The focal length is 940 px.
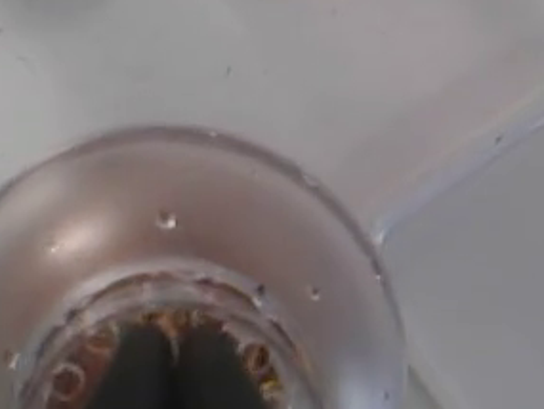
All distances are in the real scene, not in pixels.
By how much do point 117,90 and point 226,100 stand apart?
0.130 ft

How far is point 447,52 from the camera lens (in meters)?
0.358

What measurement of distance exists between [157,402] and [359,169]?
0.827ft

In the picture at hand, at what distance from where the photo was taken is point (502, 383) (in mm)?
335

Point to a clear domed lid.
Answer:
(130, 228)

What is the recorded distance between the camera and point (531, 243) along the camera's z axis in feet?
1.139

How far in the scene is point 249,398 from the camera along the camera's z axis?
0.099 meters

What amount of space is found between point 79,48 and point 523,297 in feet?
0.591

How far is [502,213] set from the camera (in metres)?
0.348

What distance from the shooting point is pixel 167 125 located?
0.335m

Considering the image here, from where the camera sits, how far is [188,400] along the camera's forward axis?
3.91 inches

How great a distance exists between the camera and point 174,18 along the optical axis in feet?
1.129

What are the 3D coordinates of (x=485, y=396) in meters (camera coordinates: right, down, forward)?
(0.071, 0.065, 0.333)

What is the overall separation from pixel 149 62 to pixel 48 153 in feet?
0.165

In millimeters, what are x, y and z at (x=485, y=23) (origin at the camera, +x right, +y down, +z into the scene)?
(79, -68, 363)
